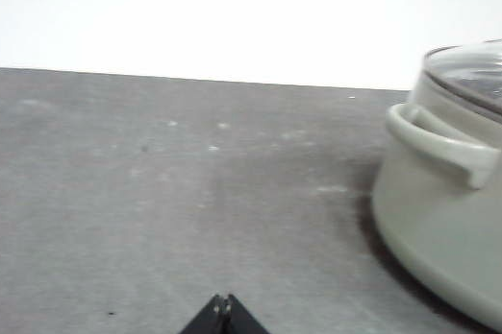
In the photo, the pot at pixel (447, 231) is found to the right of the gripper.
Ignoring sideways offset, the pot at pixel (447, 231) is ahead of the fingertips along the gripper's pointing direction by 134 mm.
